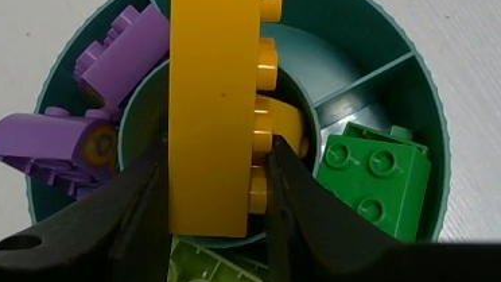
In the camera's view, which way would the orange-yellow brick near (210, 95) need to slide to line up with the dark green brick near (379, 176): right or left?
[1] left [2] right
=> 2
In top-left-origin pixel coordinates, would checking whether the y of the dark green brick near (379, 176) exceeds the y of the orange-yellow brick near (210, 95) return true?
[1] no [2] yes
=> 2
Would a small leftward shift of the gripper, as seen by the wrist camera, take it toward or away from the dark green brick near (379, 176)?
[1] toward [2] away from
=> 2
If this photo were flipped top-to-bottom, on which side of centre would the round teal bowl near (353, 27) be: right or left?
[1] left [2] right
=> 2
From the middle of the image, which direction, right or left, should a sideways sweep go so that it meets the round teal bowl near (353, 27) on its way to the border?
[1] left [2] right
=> 2
